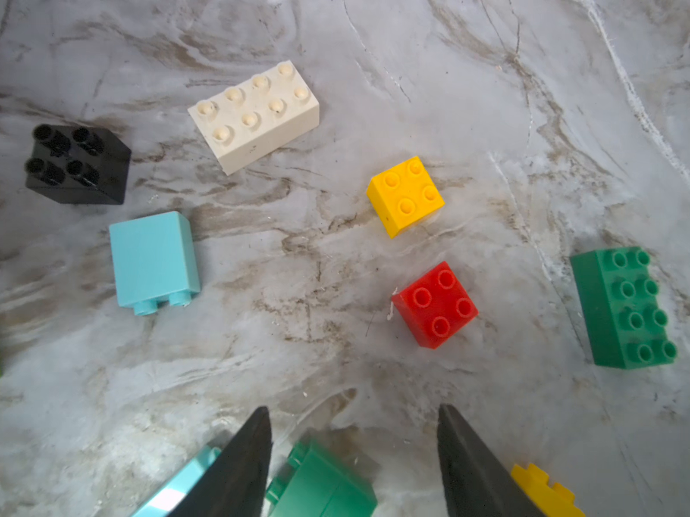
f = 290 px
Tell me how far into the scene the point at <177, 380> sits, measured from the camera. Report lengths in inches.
5.9

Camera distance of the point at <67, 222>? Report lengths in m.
0.159

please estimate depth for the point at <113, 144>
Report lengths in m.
0.155

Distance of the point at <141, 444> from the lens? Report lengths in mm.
142

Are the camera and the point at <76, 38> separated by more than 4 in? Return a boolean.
True

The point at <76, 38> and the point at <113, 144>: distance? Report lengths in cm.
8.4

